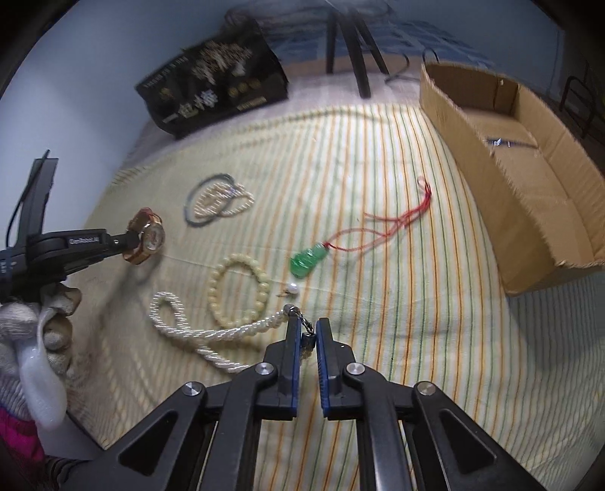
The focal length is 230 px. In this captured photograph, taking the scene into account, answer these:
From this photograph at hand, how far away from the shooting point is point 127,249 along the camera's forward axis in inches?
7.54

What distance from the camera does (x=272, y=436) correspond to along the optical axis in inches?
5.17

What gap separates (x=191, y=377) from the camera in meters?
0.165

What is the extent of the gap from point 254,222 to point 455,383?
207 millimetres

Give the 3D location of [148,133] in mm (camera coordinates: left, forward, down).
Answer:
(398, 429, -332)

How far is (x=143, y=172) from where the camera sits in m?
0.326

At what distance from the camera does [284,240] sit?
190 millimetres

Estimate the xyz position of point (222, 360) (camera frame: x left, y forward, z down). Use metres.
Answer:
(0.064, 0.164, 0.077)

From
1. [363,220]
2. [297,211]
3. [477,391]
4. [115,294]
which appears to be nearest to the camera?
[477,391]

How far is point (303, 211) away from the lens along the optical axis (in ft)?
0.643

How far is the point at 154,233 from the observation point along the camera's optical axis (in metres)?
0.205

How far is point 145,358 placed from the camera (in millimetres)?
182

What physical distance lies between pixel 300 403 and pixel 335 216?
14.4cm

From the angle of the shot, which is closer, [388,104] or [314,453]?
[314,453]

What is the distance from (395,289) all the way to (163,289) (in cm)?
21.3

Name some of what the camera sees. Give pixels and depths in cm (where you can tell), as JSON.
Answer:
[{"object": "red cord", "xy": [408, 218]}, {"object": "small pearl strand", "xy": [227, 198]}, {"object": "black printed snack bag", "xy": [216, 94], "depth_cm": 28.1}, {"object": "dark thin bangle", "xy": [206, 204]}, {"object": "cream bead bracelet", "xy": [238, 291]}, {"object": "open cardboard box", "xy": [522, 212]}]

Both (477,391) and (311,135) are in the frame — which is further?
(311,135)

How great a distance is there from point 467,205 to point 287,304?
0.169 metres
